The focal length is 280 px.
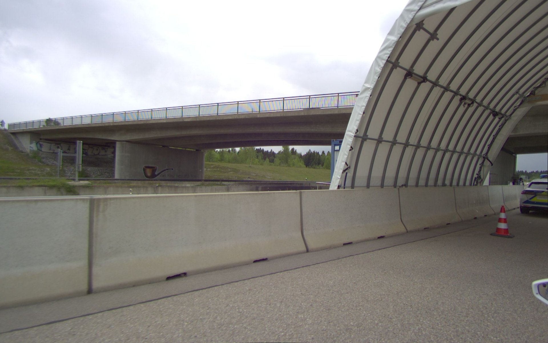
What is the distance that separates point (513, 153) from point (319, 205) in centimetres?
3134

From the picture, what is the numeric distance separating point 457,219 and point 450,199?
2.18 ft

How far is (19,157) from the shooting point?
45.6 metres

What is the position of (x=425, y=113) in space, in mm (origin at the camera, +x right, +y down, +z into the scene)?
(4523, -1746, 8530)

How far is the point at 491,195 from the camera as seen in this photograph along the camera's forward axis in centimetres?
1216

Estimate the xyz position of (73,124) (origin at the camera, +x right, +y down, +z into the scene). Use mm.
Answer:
(-30122, -7045, 41703)

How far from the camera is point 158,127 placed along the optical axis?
3576 centimetres

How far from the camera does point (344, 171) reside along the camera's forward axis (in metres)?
7.25

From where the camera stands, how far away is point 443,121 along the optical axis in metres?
9.39

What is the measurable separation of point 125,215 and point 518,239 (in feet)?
27.8

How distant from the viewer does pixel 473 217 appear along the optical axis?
1021 cm

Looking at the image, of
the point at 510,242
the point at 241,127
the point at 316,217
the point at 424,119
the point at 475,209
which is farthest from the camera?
the point at 241,127

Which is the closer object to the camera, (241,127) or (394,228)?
(394,228)

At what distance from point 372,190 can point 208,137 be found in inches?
1338

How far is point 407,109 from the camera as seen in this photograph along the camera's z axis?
25.7ft

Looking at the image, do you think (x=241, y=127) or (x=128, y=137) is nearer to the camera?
(x=241, y=127)

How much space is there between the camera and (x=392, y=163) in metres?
8.54

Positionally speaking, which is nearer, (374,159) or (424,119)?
(374,159)

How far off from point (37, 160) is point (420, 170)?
57.7 metres

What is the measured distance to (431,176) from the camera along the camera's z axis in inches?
410

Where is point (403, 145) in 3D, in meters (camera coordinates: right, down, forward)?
(3.87, -0.82, 8.56)

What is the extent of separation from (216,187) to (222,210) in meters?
22.9

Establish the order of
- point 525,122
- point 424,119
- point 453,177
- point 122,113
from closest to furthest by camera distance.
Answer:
point 424,119
point 453,177
point 525,122
point 122,113
